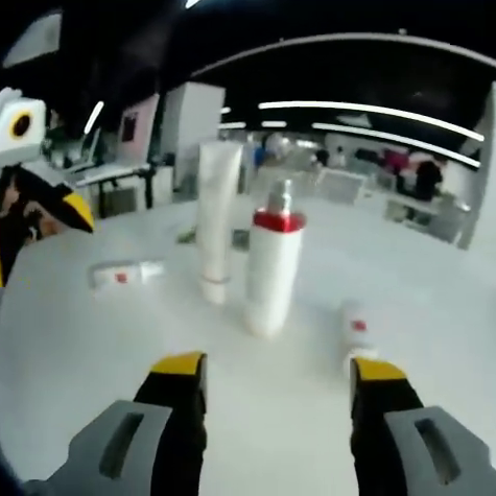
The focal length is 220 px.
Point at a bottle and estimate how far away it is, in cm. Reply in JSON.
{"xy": [277, 232], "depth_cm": 17.3}
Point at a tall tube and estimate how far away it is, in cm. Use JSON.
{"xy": [220, 156], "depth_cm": 20.1}
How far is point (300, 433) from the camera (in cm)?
12.9
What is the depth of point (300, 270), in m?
0.36
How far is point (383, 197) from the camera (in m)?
2.03
